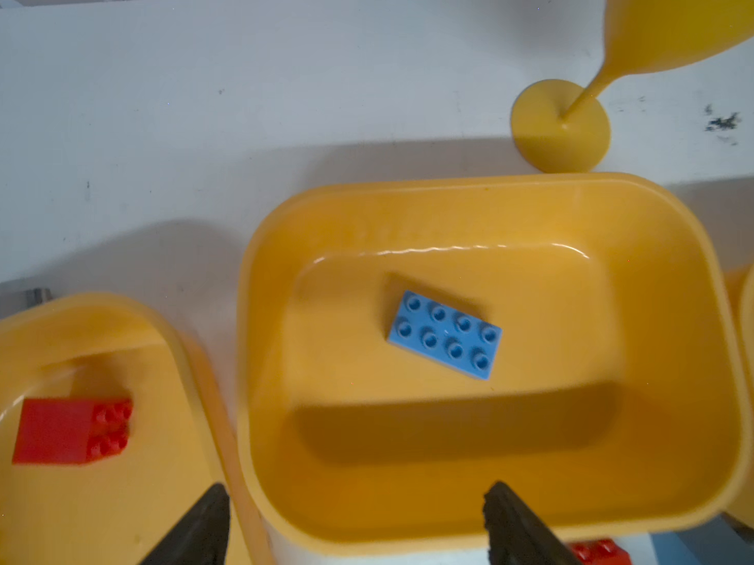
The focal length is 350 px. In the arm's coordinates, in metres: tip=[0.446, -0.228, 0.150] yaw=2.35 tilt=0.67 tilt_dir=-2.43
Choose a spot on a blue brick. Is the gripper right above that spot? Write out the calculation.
Blue brick: pixel (443, 333)
Spot straight below the gripper: (340, 432)
Gap right in the image ≈ 0.061 m
Gap up in the image ≈ 0.056 m
Image right, in the arm's axes = (cos(yaw), sin(yaw)) = (cos(2.35), sin(2.35)) = (-0.703, 0.711)
Image up, in the arm's axes = (-sin(yaw), cos(yaw)) = (-0.711, -0.703)
Move = gap right × image right + gap up × image up = 0.061 × (-0.703, 0.711) + 0.056 × (-0.711, -0.703) = (-0.083, 0.004) m
Goal = tip + move = (0.446, -0.228) + (-0.083, 0.004) = (0.363, -0.224) m
Distance to move = √((-0.083)² + 0.004²) = 0.083 m
Lined up (within 0.02 m)? 0.083 ≥ 0.02, so no
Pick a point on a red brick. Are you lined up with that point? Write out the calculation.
Red brick: pixel (72, 431)
Spot straight below the gripper: (340, 432)
Gap right in the image ≈ -0.144 m
Gap up in the image ≈ 0.005 m
Image right, in the arm's axes = (cos(yaw), sin(yaw)) = (cos(2.35), sin(2.35)) = (-0.703, 0.711)
Image up, in the arm's axes = (-sin(yaw), cos(yaw)) = (-0.711, -0.703)
Move = gap right × image right + gap up × image up = -0.144 × (-0.703, 0.711) + 0.005 × (-0.711, -0.703) = (0.098, -0.106) m
Goal = tip + move = (0.446, -0.228) + (0.098, -0.106) = (0.544, -0.334) m
Distance to move = √(0.098² + (-0.106)²) = 0.144 m
Lined up (within 0.02 m)? 0.144 ≥ 0.02, so no
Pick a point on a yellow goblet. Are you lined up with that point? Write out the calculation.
Yellow goblet: pixel (559, 124)
Spot straight below the gripper: (340, 432)
Gap right in the image ≈ 0.160 m
Gap up in the image ≈ 0.203 m
Image right, in the arm's axes = (cos(yaw), sin(yaw)) = (cos(2.35), sin(2.35)) = (-0.703, 0.711)
Image up, in the arm's axes = (-sin(yaw), cos(yaw)) = (-0.711, -0.703)
Move = gap right × image right + gap up × image up = 0.160 × (-0.703, 0.711) + 0.203 × (-0.711, -0.703) = (-0.257, -0.029) m
Goal = tip + move = (0.446, -0.228) + (-0.257, -0.029) = (0.189, -0.257) m
Distance to move = √((-0.257)² + (-0.029)²) = 0.259 m
Lined up (within 0.02 m)? 0.259 ≥ 0.02, so no
